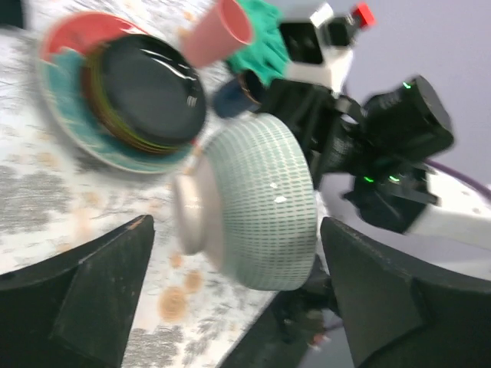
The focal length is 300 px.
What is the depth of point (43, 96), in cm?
32.2
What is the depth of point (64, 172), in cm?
31.8
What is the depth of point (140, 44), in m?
0.369
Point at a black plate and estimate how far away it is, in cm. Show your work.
Position in the image: (152, 87)
Edges: (115, 40), (192, 138)
Apparent size = √((192 − 115)² + (138 − 40)²) = 125 px
True size ≈ 14.2 cm
Depth = focal length × true size ÷ apparent size = 300 × 14.2 ÷ 125 = 34.1 cm
